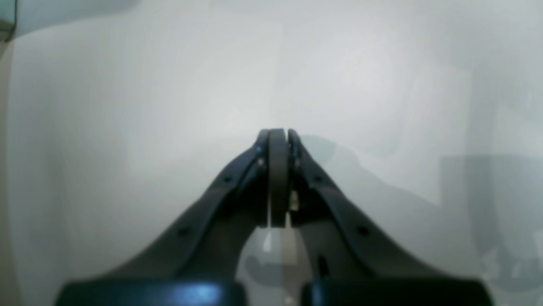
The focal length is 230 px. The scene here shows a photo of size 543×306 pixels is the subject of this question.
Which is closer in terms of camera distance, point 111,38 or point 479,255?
point 479,255

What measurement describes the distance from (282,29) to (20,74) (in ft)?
0.80

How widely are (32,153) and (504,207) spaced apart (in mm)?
320

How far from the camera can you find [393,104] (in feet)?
0.35

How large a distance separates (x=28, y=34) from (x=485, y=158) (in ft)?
1.12

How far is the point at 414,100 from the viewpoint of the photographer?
103mm

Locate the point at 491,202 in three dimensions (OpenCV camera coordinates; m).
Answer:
(0.089, 0.019, 0.094)

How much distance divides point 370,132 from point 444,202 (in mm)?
44

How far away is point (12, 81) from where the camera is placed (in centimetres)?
20.5

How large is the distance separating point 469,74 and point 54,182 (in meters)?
0.28

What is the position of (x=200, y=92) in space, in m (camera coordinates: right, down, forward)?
(-0.046, -0.038, 0.140)

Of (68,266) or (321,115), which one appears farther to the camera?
(68,266)

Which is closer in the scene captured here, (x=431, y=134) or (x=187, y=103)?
(x=431, y=134)

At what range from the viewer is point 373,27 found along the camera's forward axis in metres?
0.11

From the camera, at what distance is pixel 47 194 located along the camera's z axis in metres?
0.19

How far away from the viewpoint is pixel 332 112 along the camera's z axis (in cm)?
11.5

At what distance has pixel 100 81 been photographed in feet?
0.55

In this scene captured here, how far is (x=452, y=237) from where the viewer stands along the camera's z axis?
9.9cm

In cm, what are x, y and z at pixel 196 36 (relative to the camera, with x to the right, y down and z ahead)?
(-4.9, -7.3, 14.1)

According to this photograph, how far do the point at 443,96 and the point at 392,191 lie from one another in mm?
47

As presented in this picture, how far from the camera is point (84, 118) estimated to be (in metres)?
0.17
